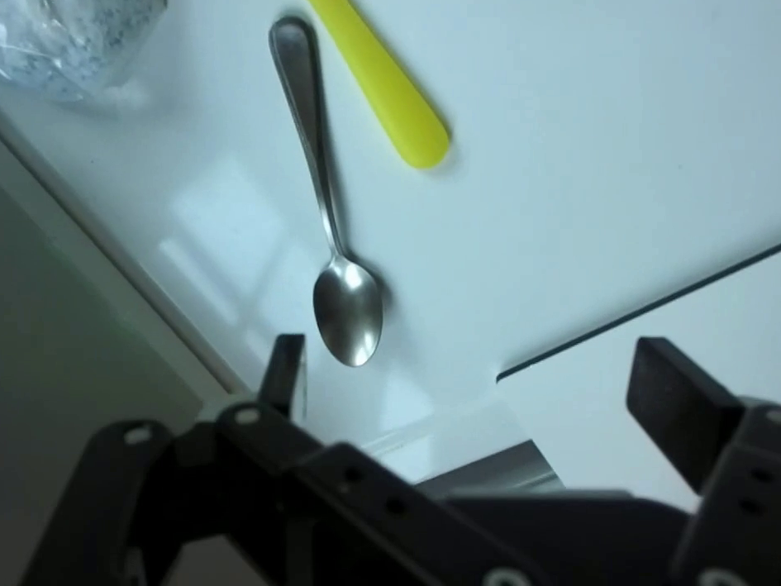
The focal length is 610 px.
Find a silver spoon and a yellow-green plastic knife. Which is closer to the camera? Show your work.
Silver spoon: at (350, 312), depth ≈ 30.9 cm
Yellow-green plastic knife: at (416, 130), depth ≈ 26.5 cm
Comparison: 26.5 < 30.9
Answer: yellow-green plastic knife
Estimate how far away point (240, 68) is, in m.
0.265
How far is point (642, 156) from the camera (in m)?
0.263
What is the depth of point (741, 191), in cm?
26.5
